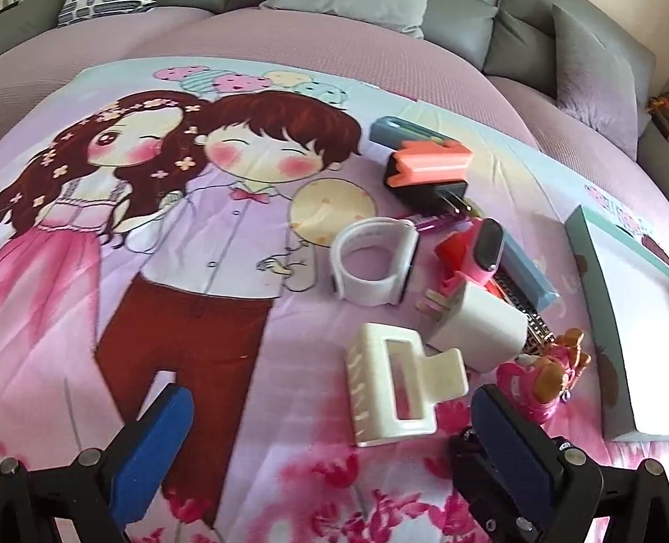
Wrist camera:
the surface at (69, 389) depth from viewpoint (metres)	0.112
closer one (the surface at (570, 412), the surface at (109, 412))	surface at (109, 412)
depth of the surface at (466, 429) (metres)	0.144
the surface at (274, 210) z-depth (metres)	0.211
farther from lens, the surface at (108, 81) or the surface at (372, 540)	surface at (108, 81)
point-to-point distance the surface at (108, 81)–the surface at (570, 412) (metres)	0.548
